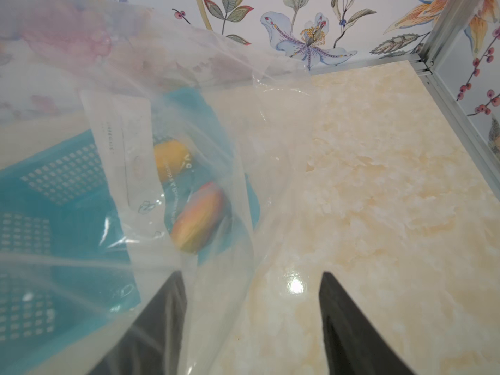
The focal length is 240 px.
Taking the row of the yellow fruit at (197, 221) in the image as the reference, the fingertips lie below it.
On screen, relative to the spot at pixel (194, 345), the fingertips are higher.
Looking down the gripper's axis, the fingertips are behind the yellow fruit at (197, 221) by 207 mm.
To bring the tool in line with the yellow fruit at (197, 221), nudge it left.
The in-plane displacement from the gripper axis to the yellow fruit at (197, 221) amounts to 89 mm left and 148 mm down.
